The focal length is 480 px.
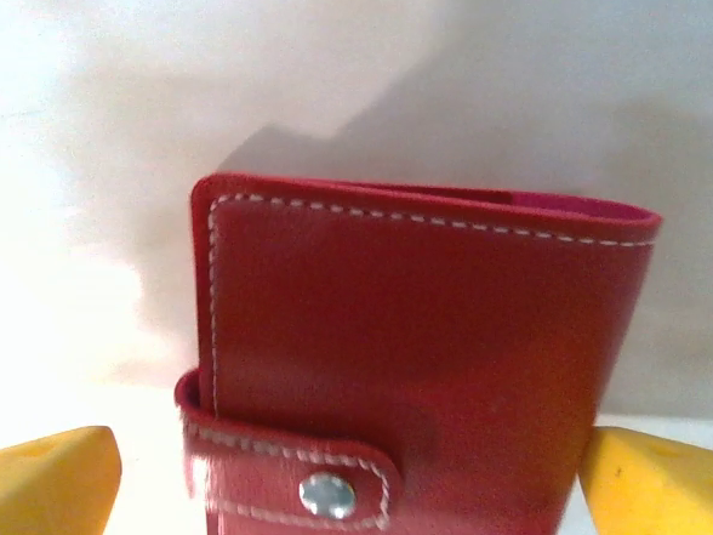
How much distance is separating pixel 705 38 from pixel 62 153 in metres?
0.111

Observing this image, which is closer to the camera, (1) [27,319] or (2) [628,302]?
(2) [628,302]

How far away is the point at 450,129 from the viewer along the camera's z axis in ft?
0.271

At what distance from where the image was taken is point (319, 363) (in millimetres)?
75

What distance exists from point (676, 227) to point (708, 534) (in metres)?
0.050

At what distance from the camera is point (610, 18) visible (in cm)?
7.5

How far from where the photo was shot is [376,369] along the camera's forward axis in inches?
2.94

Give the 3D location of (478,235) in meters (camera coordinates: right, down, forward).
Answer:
(0.017, -0.004, 0.067)

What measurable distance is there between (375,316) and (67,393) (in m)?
0.081

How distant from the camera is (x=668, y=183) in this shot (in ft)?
0.277

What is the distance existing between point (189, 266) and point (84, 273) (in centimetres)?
2.2

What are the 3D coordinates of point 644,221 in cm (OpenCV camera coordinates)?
(4.1, -0.7, 6.8)

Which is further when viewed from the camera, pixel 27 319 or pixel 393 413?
pixel 27 319

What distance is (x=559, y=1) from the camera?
7.5 centimetres

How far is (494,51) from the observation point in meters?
0.078

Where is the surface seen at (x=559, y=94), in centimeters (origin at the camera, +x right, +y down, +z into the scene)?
(3.4, -2.9, 8.0)

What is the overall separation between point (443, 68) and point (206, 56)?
0.040 meters

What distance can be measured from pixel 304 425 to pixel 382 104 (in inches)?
2.18

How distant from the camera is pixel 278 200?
0.222 feet

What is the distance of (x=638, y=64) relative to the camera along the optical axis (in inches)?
3.05
